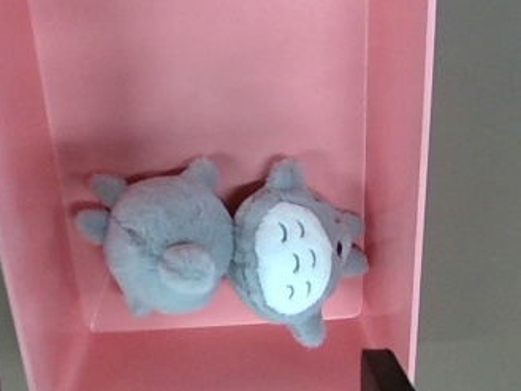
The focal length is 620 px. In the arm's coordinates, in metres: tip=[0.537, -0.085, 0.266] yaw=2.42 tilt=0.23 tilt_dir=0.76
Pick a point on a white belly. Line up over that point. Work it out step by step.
White belly: at (292, 250)
Going straight down, the gripper lands at: (208, 93)
Offset right in the image ≈ 0.053 m
Offset up in the image ≈ -0.083 m
Image right, in the arm's axes = (cos(yaw), sin(yaw)) = (cos(2.42), sin(2.42)) = (-0.751, 0.661)
Image up, in the arm's axes = (-sin(yaw), cos(yaw)) = (-0.661, -0.751)
Move = offset right * image right + offset up * image up = 0.053 * (-0.751, 0.661) + (-0.083) * (-0.661, -0.751) = (0.015, 0.097) m
New position = tip + move = (0.537, -0.085) + (0.015, 0.097) = (0.552, 0.012) m
Distance to move = sqrt(0.015^2 + 0.097^2) = 0.098 m
Lined up before moving (within 0.02 m)? 0.098 >= 0.02, so no
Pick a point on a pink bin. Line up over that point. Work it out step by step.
Pink bin: at (186, 26)
Going straight down, the gripper lands at: (208, 93)
Offset right in the image ≈ -0.013 m
Offset up in the image ≈ 0.045 m
Image right, in the arm's axes = (cos(yaw), sin(yaw)) = (cos(2.42), sin(2.42)) = (-0.751, 0.661)
Image up, in the arm's axes = (-sin(yaw), cos(yaw)) = (-0.661, -0.751)
Move = offset right * image right + offset up * image up = -0.013 * (-0.751, 0.661) + 0.045 * (-0.661, -0.751) = (-0.020, -0.042) m
New position = tip + move = (0.537, -0.085) + (-0.020, -0.042) = (0.517, -0.127) m
Distance to move = sqrt((-0.020)^2 + (-0.042)^2) = 0.047 m
Lined up before moving (within 0.02 m)? 0.047 >= 0.02, so no
